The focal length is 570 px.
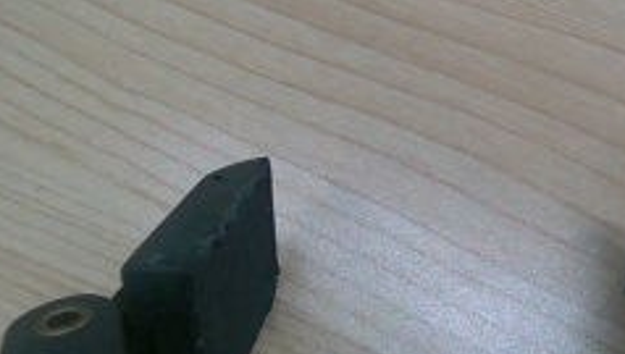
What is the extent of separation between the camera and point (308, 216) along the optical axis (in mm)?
116

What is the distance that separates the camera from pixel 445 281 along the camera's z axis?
10.5 cm

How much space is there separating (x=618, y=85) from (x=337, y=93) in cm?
6.3

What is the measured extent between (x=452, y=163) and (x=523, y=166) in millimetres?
15

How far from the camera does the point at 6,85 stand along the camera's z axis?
14.4 cm

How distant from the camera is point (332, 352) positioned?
0.103m

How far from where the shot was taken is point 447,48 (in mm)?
131

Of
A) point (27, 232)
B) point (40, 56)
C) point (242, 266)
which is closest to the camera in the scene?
point (242, 266)

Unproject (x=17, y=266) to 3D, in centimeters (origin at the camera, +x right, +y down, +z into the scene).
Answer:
(-5.6, 1.7, 12.1)

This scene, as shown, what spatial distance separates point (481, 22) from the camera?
0.436 feet

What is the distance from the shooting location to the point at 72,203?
0.126 m

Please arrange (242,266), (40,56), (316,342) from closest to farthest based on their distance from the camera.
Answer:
1. (242,266)
2. (316,342)
3. (40,56)

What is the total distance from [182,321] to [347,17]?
9.3cm

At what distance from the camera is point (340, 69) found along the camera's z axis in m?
0.132

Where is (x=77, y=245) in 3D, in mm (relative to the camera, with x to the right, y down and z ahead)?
(-45, 13, 121)

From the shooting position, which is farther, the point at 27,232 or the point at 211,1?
the point at 211,1

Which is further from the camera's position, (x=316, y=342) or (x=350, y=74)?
(x=350, y=74)

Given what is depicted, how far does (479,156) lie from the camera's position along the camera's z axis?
0.381 ft

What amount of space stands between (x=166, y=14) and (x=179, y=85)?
0.023 m

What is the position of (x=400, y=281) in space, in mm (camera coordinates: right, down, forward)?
(17, 20, 107)

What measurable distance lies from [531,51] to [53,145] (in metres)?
0.109

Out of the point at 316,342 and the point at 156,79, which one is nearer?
the point at 316,342

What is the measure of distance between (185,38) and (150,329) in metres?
0.091
